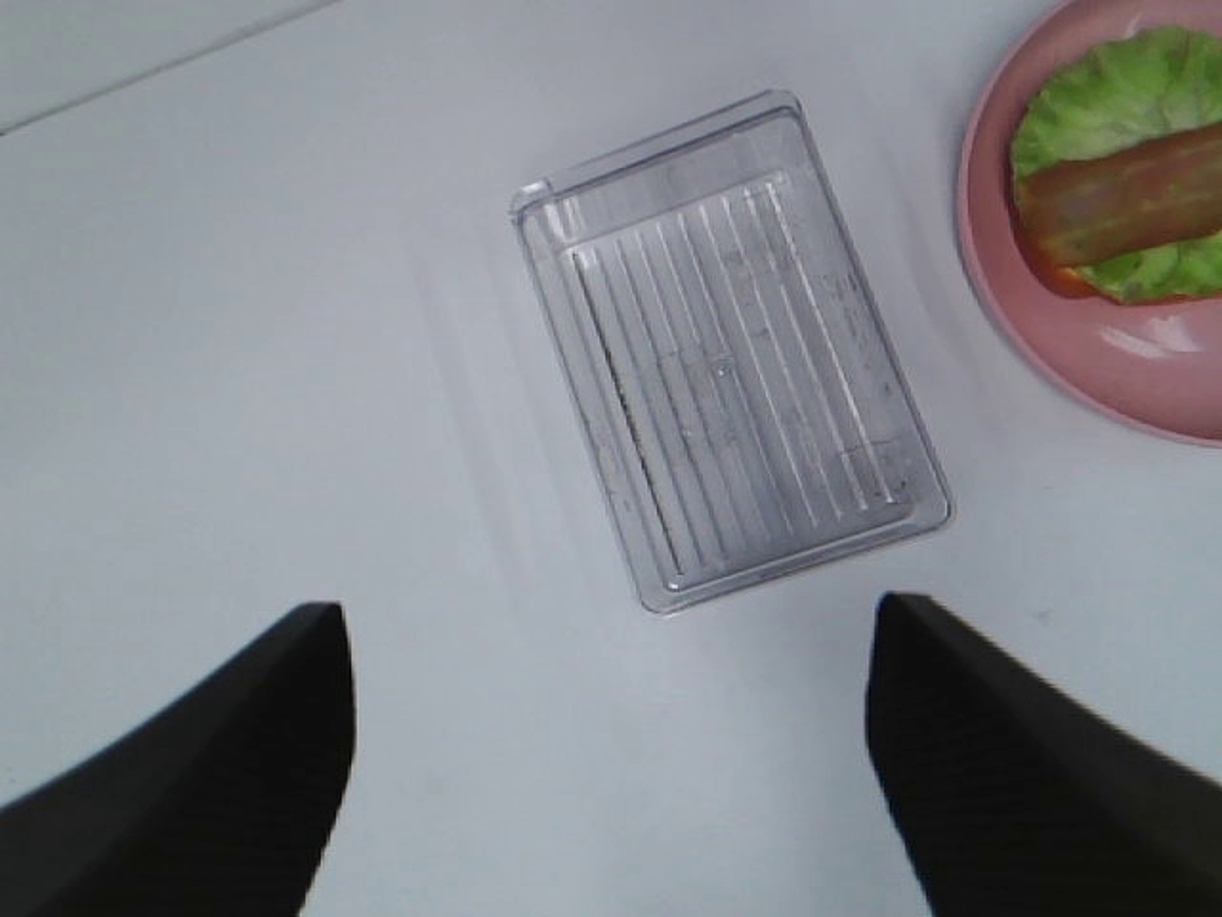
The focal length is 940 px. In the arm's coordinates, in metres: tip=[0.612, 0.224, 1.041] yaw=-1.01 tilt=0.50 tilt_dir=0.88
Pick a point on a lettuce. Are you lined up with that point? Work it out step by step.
Lettuce: at (1152, 85)
Where the gripper would land: (707, 561)
Gap right in the picture ≈ 0.184 m
Gap up in the picture ≈ 0.203 m
Picture right, in the arm's axes = (cos(yaw), sin(yaw)) = (cos(-1.01), sin(-1.01)) = (0.532, -0.847)
Picture up, in the arm's axes = (-sin(yaw), cos(yaw)) = (0.847, 0.532)
Move = gap right * picture right + gap up * picture up = 0.184 * (0.532, -0.847) + 0.203 * (0.847, 0.532) = (0.270, -0.048) m
Goal = tip + move = (0.612, 0.224) + (0.270, -0.048) = (0.882, 0.176) m
Distance to move = sqrt(0.270^2 + (-0.048)^2) = 0.274 m
Lined up (within 0.02 m)? 0.274 >= 0.02, so no
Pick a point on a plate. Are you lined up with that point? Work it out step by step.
Plate: at (1142, 363)
Where the gripper would land: (707, 561)
Gap right in the picture ≈ 0.184 m
Gap up in the picture ≈ 0.089 m
Picture right, in the arm's axes = (cos(yaw), sin(yaw)) = (cos(-1.01), sin(-1.01)) = (0.532, -0.847)
Picture up, in the arm's axes = (-sin(yaw), cos(yaw)) = (0.847, 0.532)
Move = gap right * picture right + gap up * picture up = 0.184 * (0.532, -0.847) + 0.089 * (0.847, 0.532) = (0.173, -0.108) m
Goal = tip + move = (0.612, 0.224) + (0.173, -0.108) = (0.785, 0.116) m
Distance to move = sqrt(0.173^2 + (-0.108)^2) = 0.204 m
Lined up (within 0.02 m)? 0.204 >= 0.02, so no
